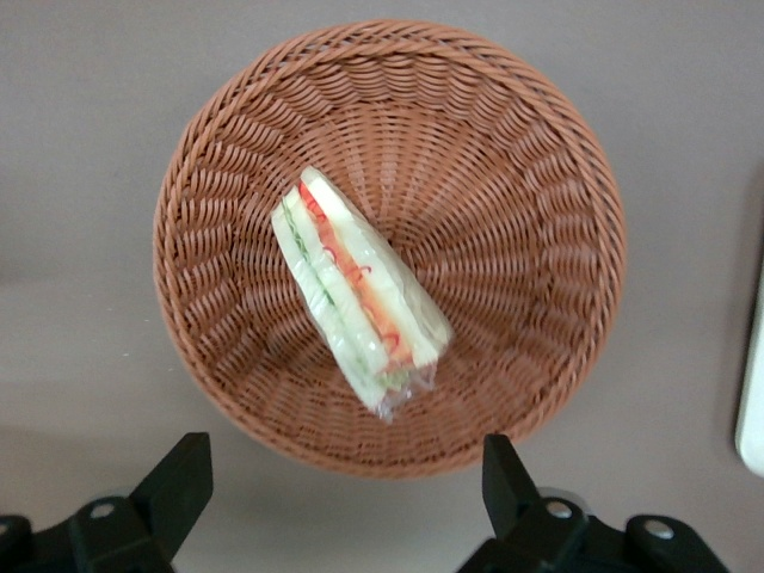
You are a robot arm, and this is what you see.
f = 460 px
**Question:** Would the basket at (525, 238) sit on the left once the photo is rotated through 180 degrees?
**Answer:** Yes.

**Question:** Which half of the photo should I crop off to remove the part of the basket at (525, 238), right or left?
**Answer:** Right.

